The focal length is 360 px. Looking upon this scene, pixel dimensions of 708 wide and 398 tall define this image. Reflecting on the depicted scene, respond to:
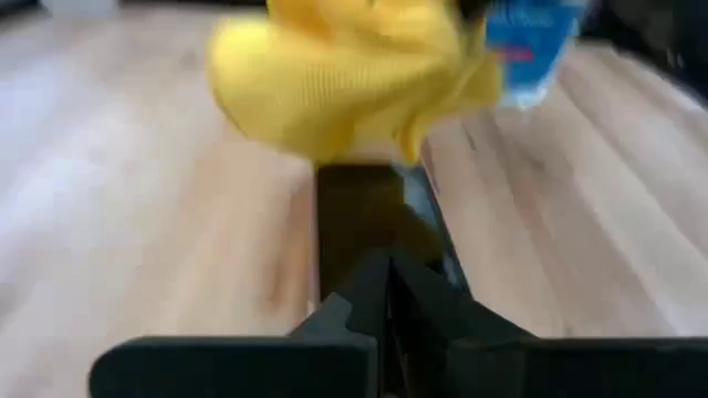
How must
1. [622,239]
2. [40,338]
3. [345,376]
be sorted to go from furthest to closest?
[622,239] > [40,338] > [345,376]

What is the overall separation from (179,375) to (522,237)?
232mm

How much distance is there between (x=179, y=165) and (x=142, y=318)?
11.7cm

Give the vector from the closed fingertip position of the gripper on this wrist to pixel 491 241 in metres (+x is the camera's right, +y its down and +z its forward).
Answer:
(0.074, 0.005, 0.115)

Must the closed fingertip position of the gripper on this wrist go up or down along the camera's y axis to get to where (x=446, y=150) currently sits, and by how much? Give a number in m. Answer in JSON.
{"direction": "up", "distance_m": 0.062}

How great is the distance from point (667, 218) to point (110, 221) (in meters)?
0.369

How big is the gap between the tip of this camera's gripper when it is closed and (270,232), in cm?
11.9

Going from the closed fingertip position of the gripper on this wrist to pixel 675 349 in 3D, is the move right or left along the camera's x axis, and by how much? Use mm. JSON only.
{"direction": "right", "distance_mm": 21}

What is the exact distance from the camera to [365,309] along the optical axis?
67mm

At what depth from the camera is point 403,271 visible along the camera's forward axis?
87 mm

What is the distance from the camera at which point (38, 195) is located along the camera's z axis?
0.706 feet

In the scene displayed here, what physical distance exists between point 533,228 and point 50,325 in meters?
0.270

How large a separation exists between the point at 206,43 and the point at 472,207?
346 mm

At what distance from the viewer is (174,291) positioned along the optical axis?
17.7cm

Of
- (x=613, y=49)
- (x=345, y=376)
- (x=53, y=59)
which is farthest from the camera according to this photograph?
(x=613, y=49)

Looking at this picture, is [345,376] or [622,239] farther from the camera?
[622,239]

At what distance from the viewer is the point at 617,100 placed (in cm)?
38.6

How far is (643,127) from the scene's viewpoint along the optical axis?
34.5 cm

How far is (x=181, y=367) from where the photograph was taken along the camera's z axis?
0.035m

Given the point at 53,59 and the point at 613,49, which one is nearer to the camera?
the point at 53,59

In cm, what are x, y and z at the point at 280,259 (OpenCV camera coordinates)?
(-4.3, 3.1, 19.9)

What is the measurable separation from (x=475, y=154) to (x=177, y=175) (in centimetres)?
22.7

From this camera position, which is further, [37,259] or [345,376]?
[37,259]

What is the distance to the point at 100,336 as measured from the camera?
0.158m

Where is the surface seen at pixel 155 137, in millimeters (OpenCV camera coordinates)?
(-152, -49, 268)

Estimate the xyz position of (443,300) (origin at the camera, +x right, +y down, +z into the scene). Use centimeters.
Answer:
(1.7, 1.9, 7.1)

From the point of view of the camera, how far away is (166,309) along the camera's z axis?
0.170 meters
